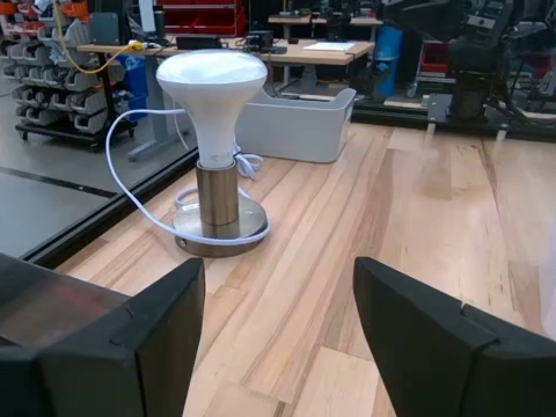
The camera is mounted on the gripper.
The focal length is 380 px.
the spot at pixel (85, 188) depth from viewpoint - 238.9 centimetres
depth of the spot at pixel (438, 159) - 58.5 centimetres
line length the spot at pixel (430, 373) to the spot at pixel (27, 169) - 319.6 centimetres
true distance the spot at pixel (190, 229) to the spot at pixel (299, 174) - 20.8 centimetres
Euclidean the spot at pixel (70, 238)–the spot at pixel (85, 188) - 230.5 centimetres
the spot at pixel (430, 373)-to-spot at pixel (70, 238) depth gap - 28.4 centimetres
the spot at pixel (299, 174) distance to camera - 53.0 centimetres
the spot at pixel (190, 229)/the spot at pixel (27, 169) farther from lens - the spot at pixel (27, 169)
